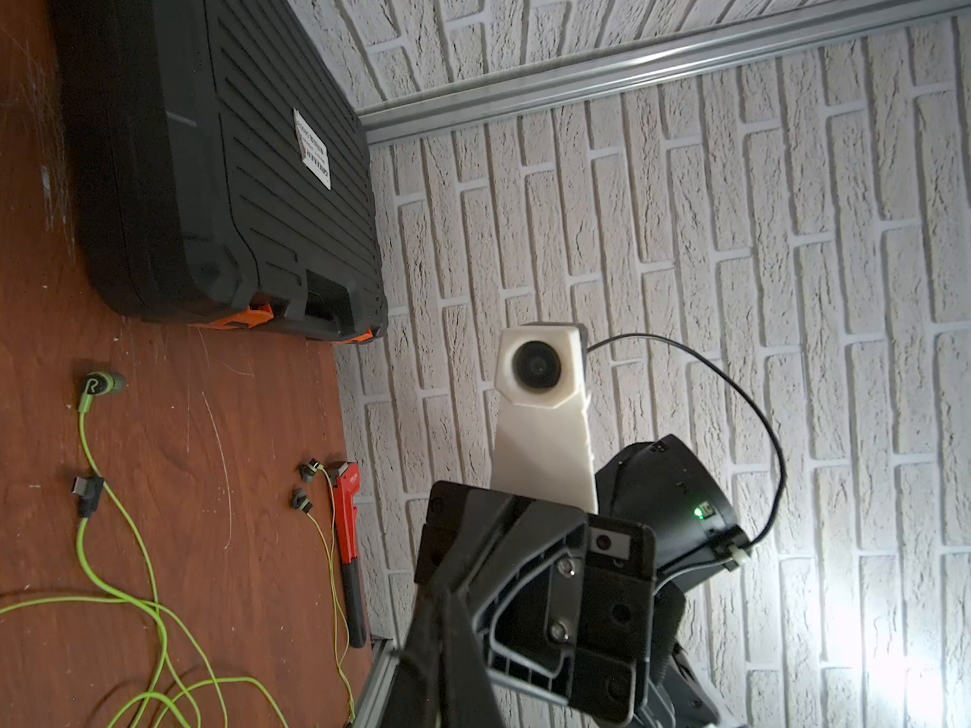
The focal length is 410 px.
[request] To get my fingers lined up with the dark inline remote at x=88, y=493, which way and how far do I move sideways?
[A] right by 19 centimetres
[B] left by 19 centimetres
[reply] [B] left by 19 centimetres
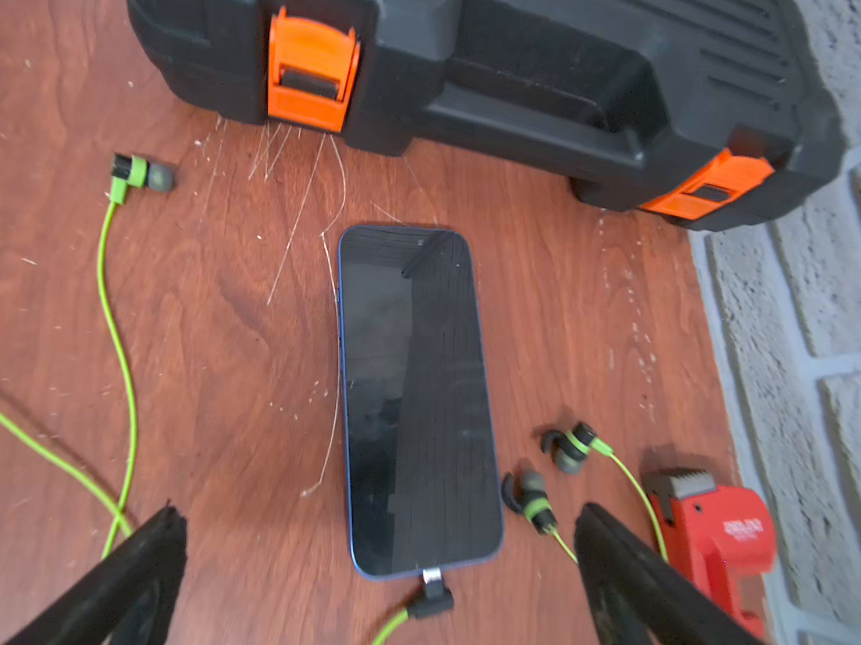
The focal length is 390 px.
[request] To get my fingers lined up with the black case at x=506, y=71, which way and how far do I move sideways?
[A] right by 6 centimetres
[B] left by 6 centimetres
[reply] [A] right by 6 centimetres
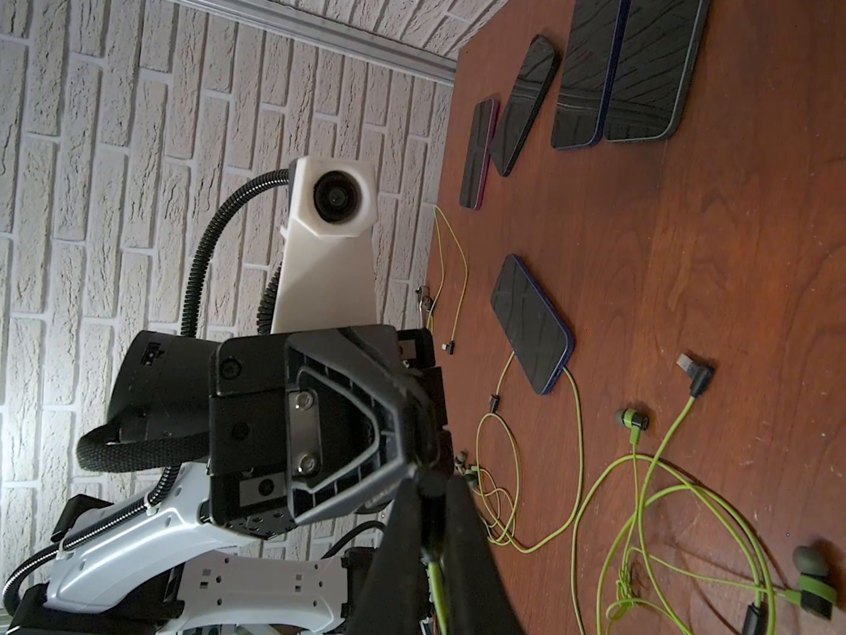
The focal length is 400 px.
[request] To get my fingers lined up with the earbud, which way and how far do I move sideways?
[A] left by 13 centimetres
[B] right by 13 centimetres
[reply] [B] right by 13 centimetres
